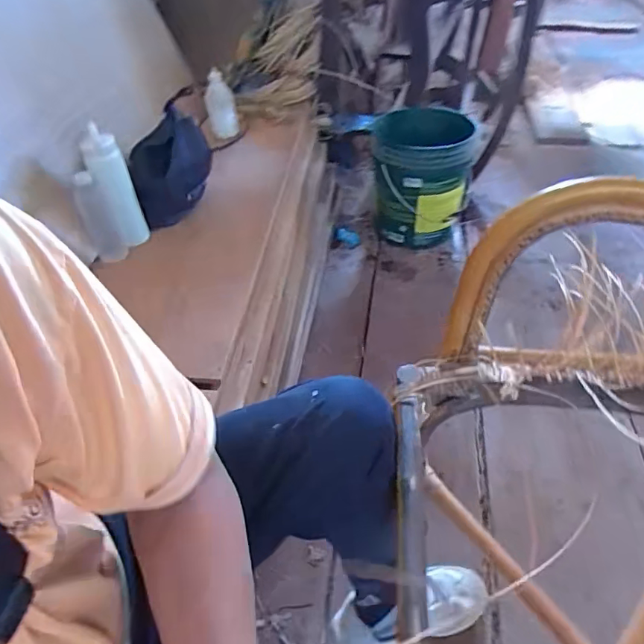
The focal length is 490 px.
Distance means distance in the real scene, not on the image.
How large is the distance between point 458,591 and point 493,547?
0.115 meters

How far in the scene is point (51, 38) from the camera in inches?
42.19

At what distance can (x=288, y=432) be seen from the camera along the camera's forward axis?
18.89 inches

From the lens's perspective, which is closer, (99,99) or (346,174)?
(99,99)

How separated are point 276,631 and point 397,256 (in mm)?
1072

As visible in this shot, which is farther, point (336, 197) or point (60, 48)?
point (336, 197)

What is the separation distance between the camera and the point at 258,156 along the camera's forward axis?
1.391 meters

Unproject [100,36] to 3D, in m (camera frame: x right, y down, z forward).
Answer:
(-0.491, -0.635, 1.083)

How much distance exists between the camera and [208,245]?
40.82 inches

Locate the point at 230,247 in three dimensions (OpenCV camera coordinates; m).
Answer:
(-0.193, -0.158, 1.032)

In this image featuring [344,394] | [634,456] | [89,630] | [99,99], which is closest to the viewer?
[89,630]

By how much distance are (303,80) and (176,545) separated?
140.1 cm

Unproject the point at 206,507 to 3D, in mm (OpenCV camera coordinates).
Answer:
(-87, 140, 366)

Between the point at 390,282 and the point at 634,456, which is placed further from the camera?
the point at 390,282

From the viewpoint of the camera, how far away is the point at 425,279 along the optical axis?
4.569ft

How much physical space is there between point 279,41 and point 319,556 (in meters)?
1.379

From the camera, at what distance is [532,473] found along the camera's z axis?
995 mm

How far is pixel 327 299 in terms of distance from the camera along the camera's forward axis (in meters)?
1.411

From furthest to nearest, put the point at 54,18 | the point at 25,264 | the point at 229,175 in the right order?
the point at 229,175 > the point at 54,18 > the point at 25,264

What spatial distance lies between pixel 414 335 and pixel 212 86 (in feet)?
2.855

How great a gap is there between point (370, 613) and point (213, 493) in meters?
0.435

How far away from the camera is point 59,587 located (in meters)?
0.318

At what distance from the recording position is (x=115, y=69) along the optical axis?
1.133 meters
